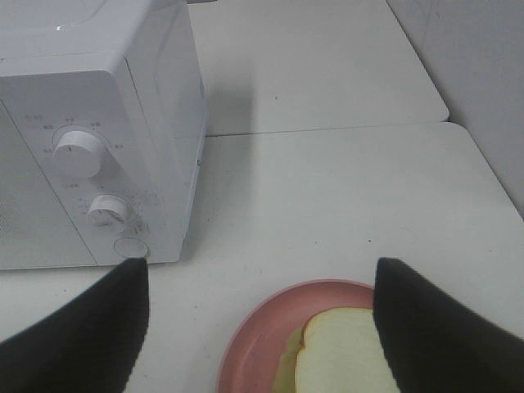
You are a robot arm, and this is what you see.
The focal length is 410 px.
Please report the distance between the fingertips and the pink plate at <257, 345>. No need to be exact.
293 mm.
